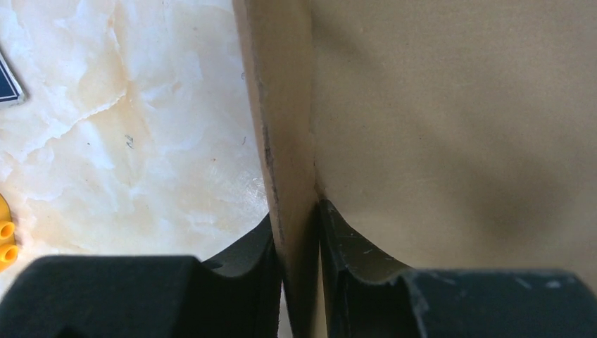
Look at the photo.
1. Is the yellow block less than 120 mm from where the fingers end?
Nope.
